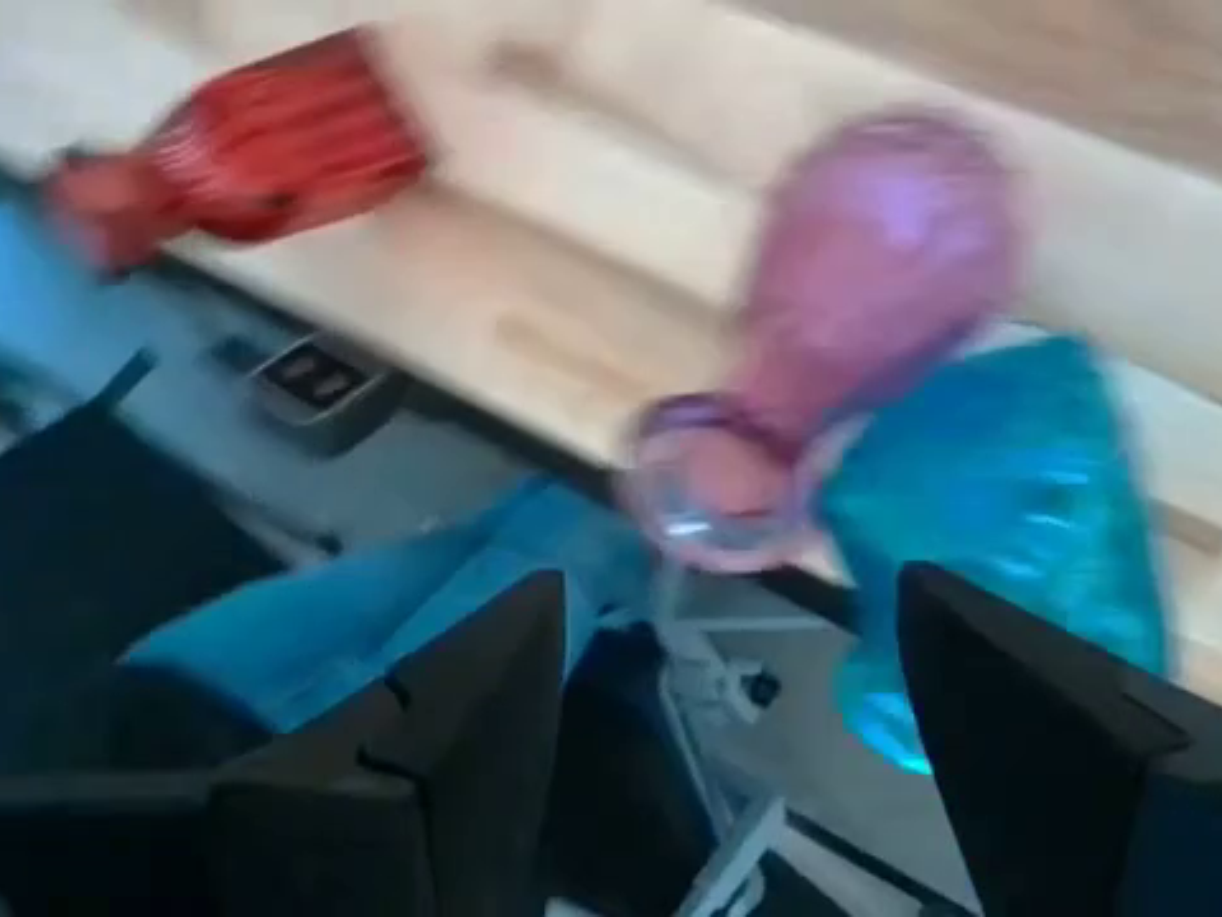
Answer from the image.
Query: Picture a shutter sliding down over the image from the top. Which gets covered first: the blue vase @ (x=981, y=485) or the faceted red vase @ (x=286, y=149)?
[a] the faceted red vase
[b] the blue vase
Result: a
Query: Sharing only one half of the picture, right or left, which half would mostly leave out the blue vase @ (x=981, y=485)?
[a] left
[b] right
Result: a
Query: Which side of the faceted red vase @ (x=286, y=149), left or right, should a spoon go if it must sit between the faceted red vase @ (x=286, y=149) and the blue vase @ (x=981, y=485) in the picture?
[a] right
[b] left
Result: a
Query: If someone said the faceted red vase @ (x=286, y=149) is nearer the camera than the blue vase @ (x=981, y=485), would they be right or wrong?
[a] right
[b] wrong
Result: b
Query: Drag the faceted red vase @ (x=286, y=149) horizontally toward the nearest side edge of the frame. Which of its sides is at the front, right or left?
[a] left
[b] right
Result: a
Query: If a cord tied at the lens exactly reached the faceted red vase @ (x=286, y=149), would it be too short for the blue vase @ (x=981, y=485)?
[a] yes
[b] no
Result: b
